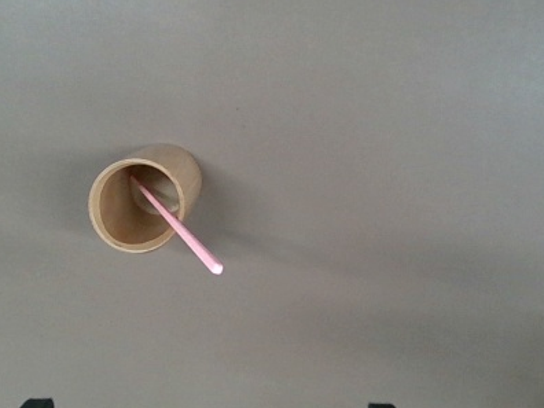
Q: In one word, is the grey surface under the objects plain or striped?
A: Plain
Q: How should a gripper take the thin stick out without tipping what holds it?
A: Grip its free end and lift gently.
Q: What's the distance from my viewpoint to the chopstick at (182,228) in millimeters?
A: 420 mm
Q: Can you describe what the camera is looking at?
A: The camera looks down at a plain grey surface with a tan cup standing on it. A thin pink stick leans inside the cup and pokes out over its rim. Two small dark tips show at the bottom edge of the view, and they are probably the gripper's fingers.
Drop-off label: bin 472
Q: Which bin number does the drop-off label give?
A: The label gives bin 472.
